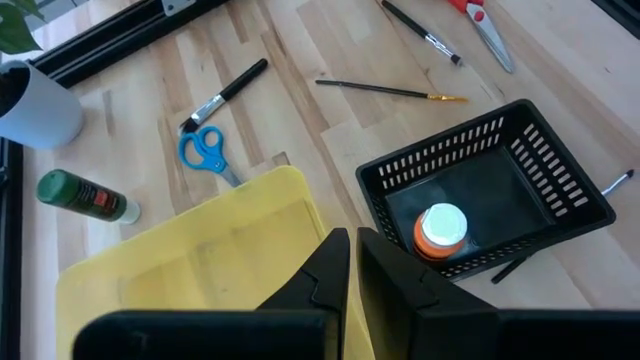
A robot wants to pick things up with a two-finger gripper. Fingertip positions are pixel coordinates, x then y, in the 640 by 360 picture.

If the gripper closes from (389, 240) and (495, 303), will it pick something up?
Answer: No

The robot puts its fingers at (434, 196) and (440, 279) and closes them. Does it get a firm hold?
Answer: Yes

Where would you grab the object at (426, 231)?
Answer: [[399, 237], [475, 234]]

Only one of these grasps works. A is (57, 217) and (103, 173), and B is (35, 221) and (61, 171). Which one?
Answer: A

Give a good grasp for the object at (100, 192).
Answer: [[66, 221], [93, 170]]

